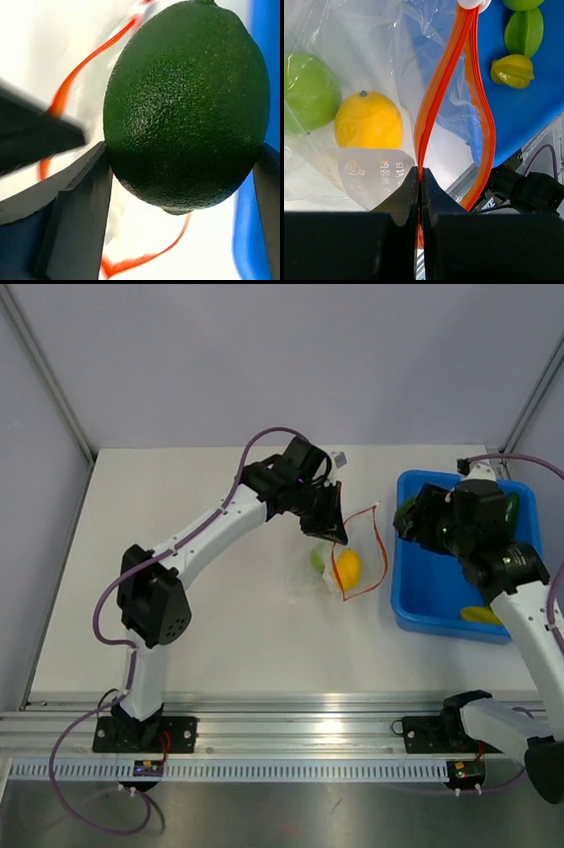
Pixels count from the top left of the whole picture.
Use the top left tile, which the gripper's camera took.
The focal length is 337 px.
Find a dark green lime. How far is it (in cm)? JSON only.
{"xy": [185, 119], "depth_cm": 10.7}
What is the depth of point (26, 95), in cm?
54.4
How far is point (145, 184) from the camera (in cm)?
11.9
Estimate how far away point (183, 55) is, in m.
0.109
